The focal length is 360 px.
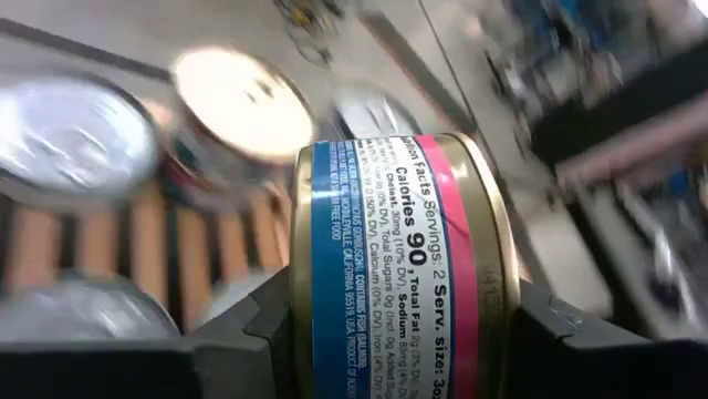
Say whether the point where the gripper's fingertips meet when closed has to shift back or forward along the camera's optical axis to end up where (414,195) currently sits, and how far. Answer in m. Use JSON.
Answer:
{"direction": "back", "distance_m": 0.031}

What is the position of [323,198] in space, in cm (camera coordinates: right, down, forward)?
(-0.7, -0.1, 7.8)

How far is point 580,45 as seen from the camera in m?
3.95

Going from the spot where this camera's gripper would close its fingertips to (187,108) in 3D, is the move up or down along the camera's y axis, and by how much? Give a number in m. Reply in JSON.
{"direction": "up", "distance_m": 0.071}

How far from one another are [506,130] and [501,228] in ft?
13.50

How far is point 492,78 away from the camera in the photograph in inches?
172.61

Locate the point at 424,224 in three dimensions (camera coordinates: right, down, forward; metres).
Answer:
(0.014, 0.004, 0.075)

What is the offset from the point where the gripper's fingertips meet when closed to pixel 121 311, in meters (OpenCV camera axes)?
(-0.126, 0.034, 0.065)

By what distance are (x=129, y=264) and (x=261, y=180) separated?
0.308ft

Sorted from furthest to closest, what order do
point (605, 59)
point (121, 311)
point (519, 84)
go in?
point (519, 84)
point (605, 59)
point (121, 311)

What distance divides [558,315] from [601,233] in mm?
1000

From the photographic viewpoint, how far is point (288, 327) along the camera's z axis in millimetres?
67

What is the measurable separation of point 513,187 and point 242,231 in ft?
10.73

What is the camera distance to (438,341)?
70 millimetres

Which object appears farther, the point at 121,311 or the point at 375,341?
the point at 121,311

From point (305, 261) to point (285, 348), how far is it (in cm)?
1.7

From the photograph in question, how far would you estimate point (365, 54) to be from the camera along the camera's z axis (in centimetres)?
282.4

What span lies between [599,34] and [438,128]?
8.104 ft

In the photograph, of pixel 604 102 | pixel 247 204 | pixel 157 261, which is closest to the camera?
pixel 157 261

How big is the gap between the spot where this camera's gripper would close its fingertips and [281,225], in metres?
0.20

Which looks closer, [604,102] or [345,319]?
[345,319]

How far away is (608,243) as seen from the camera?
877 millimetres

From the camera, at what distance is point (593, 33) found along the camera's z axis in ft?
12.66

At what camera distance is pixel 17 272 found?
18.2 centimetres

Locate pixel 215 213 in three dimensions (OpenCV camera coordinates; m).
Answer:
(-0.103, 0.007, 0.259)

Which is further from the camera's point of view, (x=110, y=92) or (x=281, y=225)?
(x=281, y=225)

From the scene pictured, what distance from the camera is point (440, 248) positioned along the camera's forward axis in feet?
0.24
